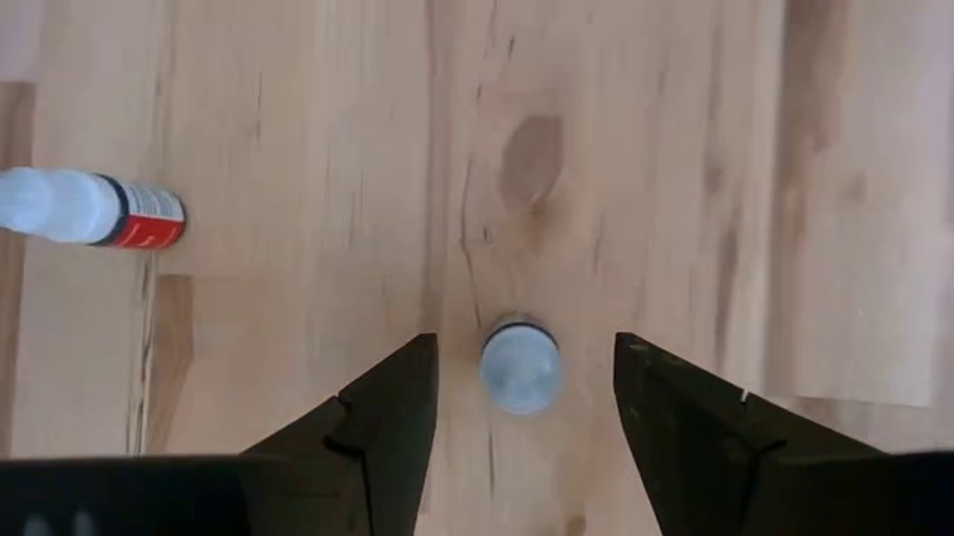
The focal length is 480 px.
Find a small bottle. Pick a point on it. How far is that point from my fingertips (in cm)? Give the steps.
Where the fingertips would meet: pixel (529, 351), depth ≈ 10.9 cm
Small bottle: pixel (67, 206), depth ≈ 11.2 cm
Ahead = object depth - fingertip depth = 11.2 - 10.9 = 0.3 cm
Right of the fingertips ≈ -10.8 cm
Down from the fingertips ≈ -3.3 cm
Total distance = √(ahead² + right² + down²) = √(0.3² + (-10.8)² + (-3.3)²) = 11.3 cm
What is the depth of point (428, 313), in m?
0.138
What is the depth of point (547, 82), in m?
0.137
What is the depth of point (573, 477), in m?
0.134
